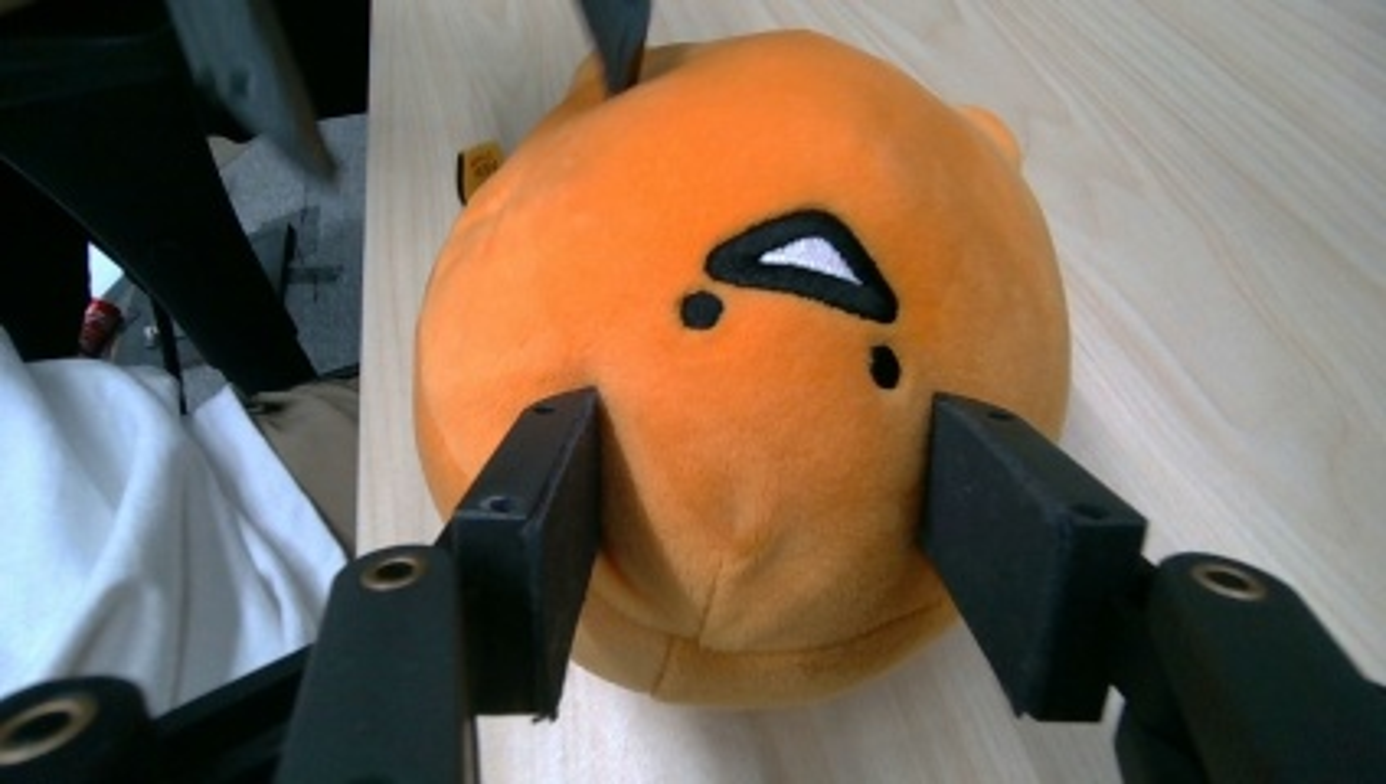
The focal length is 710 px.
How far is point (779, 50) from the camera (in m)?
0.11
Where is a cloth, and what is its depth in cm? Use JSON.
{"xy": [171, 553], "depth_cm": 25.5}
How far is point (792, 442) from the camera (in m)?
0.09
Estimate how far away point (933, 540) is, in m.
0.10
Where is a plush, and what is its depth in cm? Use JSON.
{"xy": [746, 253], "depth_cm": 9.5}
